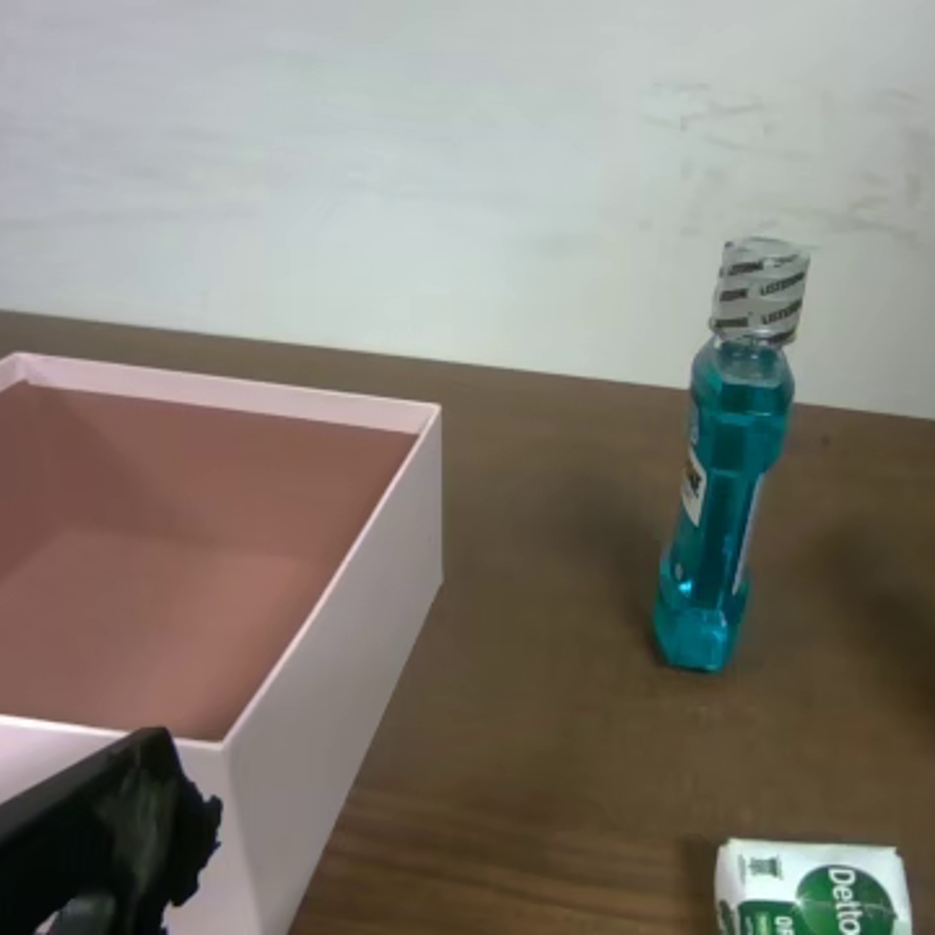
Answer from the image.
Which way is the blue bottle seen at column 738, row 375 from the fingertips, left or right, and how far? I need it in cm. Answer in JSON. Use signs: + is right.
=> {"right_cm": 5.1}
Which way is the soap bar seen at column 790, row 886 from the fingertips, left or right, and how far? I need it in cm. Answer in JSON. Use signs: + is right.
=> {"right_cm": 5.7}
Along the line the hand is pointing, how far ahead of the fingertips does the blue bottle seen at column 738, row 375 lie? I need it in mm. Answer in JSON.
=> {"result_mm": 214}
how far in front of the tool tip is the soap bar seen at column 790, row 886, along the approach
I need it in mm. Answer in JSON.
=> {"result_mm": 97}
